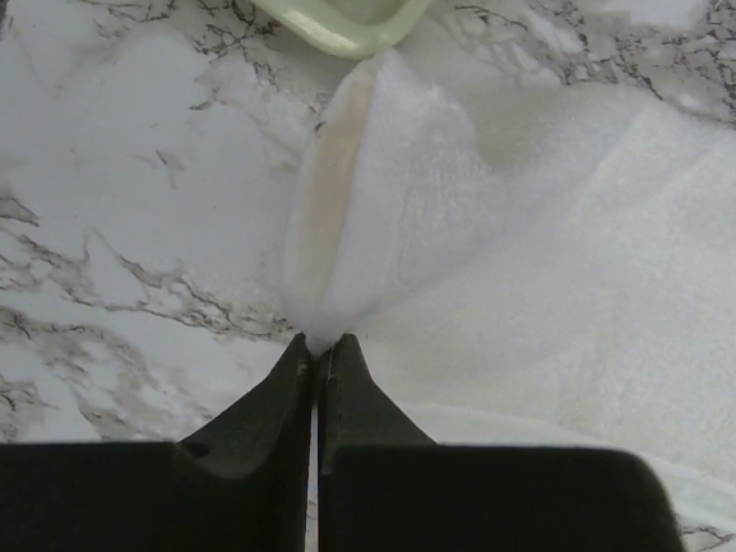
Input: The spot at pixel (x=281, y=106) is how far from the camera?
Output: The spot at pixel (x=281, y=106) sits 230mm from the camera.
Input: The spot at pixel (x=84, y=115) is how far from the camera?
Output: The spot at pixel (x=84, y=115) sits 231mm from the camera.
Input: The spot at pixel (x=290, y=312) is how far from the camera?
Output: The spot at pixel (x=290, y=312) sits 246mm from the camera.
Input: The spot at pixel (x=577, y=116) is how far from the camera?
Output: The spot at pixel (x=577, y=116) sits 221mm from the camera.
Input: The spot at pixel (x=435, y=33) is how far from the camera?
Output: The spot at pixel (x=435, y=33) sits 224mm from the camera.
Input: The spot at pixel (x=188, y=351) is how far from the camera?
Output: The spot at pixel (x=188, y=351) sits 251mm from the camera.
